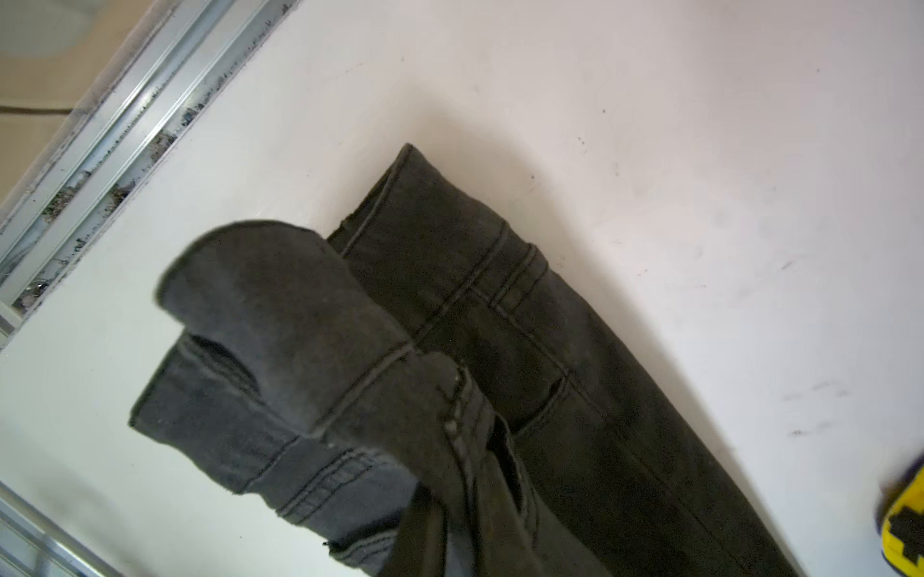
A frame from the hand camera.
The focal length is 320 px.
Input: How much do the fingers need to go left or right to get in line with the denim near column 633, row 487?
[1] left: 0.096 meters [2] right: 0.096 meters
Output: [2] right: 0.096 meters
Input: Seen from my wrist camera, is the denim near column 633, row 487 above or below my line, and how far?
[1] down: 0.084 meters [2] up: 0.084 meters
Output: [1] down: 0.084 meters
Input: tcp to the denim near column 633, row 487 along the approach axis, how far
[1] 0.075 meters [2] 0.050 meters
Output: [2] 0.050 meters
